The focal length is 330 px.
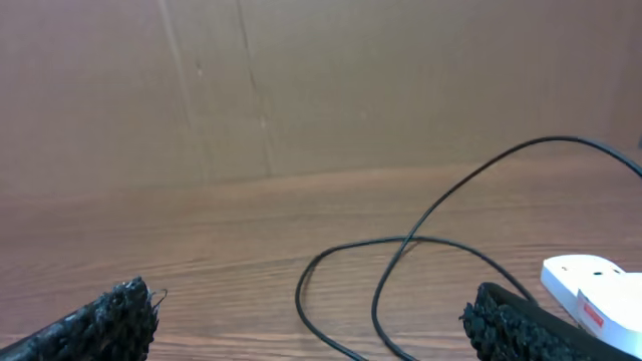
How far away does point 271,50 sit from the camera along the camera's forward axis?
56.2 centimetres

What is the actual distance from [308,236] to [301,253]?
0.04 metres

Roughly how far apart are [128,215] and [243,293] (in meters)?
0.34

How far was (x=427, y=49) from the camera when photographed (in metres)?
0.53

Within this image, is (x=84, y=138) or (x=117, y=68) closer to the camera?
(x=117, y=68)

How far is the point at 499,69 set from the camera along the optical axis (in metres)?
0.53

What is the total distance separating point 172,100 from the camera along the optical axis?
0.62m

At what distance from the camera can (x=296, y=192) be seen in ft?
1.87

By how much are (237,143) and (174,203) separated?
162 mm

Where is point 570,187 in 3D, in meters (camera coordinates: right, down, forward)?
(0.360, 0.011, 0.460)

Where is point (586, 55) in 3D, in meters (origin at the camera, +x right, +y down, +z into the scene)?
(0.425, -0.195, 0.510)

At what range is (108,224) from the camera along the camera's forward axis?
564 mm

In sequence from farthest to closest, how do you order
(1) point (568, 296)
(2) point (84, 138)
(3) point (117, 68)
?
1. (2) point (84, 138)
2. (3) point (117, 68)
3. (1) point (568, 296)

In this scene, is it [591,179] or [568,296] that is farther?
[591,179]

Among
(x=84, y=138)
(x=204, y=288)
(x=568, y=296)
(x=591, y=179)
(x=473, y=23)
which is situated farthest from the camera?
(x=84, y=138)

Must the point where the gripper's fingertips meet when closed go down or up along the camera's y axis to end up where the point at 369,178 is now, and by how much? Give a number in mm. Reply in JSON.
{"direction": "up", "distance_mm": 35}

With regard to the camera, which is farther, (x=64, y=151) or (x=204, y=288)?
(x=64, y=151)

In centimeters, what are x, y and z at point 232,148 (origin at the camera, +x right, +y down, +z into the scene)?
(-17.0, -6.0, 64.6)

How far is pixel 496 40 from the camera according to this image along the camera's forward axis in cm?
51.7

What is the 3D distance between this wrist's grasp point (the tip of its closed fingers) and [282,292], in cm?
28.0

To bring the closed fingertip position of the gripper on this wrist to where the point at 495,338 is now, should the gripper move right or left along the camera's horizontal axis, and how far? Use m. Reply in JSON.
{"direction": "right", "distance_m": 0.046}

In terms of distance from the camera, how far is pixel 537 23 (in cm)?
50.1

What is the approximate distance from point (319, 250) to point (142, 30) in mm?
498

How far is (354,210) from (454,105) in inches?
10.39

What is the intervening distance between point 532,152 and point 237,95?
54.2 centimetres

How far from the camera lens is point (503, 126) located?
1.870 ft

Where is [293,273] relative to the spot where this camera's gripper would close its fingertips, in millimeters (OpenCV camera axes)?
(-29, 76, 288)
